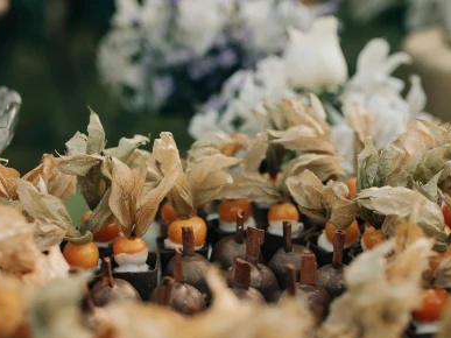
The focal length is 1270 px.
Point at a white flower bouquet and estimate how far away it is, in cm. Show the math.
Location: (325, 82)
Edges: (204, 105), (421, 89)
Size in pixels = √((421 - 204)² + (105 - 89)²) = 218 px
True size ≈ 14.4 cm
Depth = focal length · true size / size in pixels = 1270 · 14.4 / 218 = 83.9 cm
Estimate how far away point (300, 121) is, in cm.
70.6
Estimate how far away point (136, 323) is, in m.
0.477
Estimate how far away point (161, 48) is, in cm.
102.5
